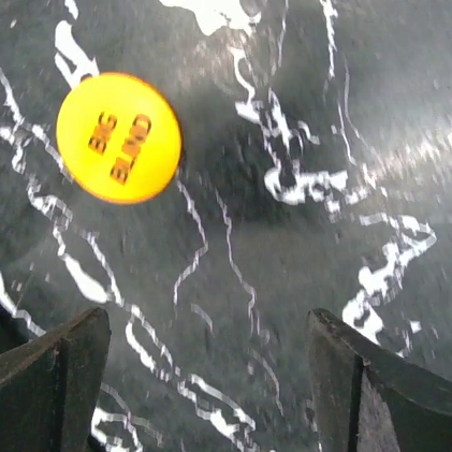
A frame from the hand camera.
Query: Would the yellow button make it through a 10cm-wide passage?
Result: yep
Query: The yellow button is how far from the camera? Use centimetres.
Result: 17.6cm
